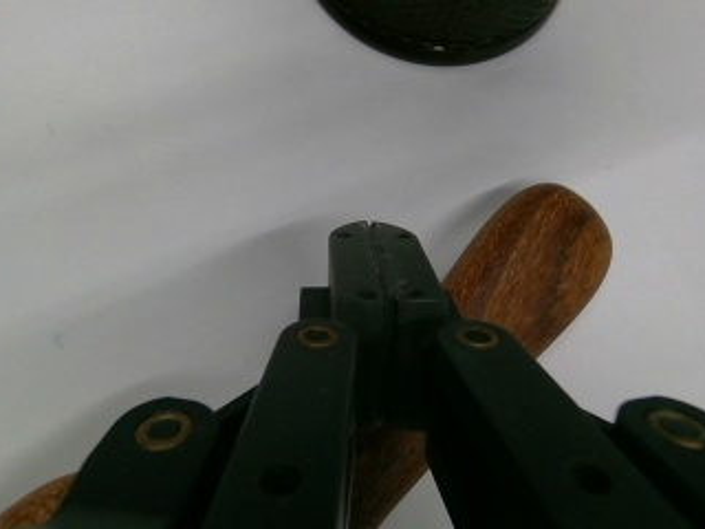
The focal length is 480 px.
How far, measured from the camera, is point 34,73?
11.9cm

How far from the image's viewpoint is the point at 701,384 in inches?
5.23

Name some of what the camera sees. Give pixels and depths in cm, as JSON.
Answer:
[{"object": "handle", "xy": [532, 254], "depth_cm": 10.4}]

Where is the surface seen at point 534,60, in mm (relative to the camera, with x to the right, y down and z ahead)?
(54, -60, 142)

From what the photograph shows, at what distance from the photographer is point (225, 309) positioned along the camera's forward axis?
0.384 feet

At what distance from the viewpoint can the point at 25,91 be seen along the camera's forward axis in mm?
118

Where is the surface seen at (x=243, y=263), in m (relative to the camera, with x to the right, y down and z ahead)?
(-0.028, 0.000, 0.120)

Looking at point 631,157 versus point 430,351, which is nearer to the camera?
point 430,351

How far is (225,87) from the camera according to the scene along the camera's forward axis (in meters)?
0.127

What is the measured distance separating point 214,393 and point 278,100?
7.8 cm

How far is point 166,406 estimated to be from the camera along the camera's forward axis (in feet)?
0.198

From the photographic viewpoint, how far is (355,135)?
13.0 centimetres

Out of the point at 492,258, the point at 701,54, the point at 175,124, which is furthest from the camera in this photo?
the point at 701,54

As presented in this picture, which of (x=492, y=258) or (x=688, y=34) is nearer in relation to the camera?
(x=492, y=258)

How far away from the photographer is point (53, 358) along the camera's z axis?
109 mm

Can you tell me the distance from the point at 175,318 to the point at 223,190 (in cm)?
3.4

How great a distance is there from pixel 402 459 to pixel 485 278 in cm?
4.0
